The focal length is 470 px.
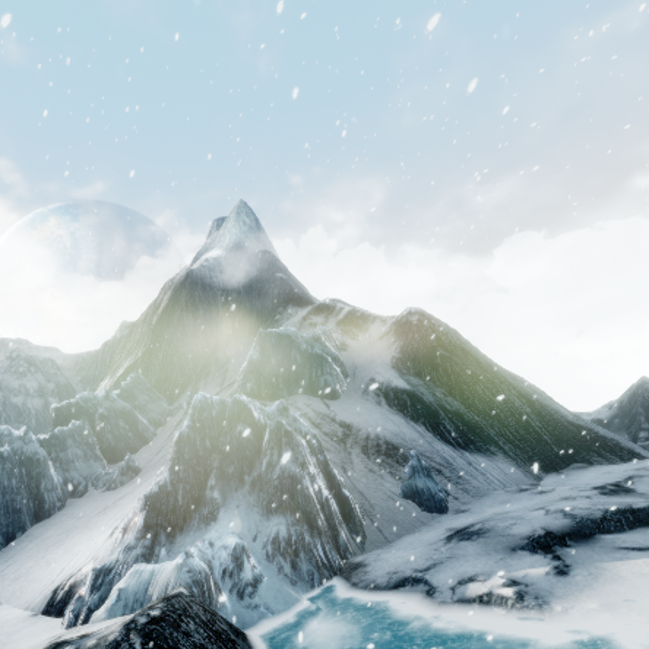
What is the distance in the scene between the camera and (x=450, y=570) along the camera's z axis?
32.2ft

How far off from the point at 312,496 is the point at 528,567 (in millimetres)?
6419

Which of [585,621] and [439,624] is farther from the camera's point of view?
[439,624]

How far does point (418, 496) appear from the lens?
1622 cm

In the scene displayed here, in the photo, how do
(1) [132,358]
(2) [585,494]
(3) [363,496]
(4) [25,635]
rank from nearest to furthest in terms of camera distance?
(4) [25,635] < (2) [585,494] < (3) [363,496] < (1) [132,358]

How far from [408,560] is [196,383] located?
1035 inches

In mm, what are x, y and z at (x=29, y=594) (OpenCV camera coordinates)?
(-9284, 8500, 13896)

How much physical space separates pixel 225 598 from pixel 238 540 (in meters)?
1.65

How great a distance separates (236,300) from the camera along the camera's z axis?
42.9m

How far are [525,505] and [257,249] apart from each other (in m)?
40.6

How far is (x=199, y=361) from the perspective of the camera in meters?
36.7

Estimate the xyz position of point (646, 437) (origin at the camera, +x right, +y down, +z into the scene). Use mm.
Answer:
(20027, 7195, 30333)

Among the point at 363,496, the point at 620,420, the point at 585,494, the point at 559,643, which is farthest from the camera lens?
the point at 620,420

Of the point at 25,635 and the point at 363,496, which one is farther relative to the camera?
the point at 363,496

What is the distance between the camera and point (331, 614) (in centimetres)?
964

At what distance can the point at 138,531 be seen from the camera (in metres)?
12.8

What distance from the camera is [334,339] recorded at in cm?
2981

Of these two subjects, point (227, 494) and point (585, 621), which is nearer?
point (585, 621)

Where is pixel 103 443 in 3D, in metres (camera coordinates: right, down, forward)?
(-13.51, 7.29, 27.38)

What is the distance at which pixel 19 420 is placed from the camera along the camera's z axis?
194ft

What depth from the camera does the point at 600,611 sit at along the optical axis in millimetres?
7077

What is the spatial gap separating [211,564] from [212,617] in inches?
141

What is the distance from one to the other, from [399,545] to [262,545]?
3.98 meters
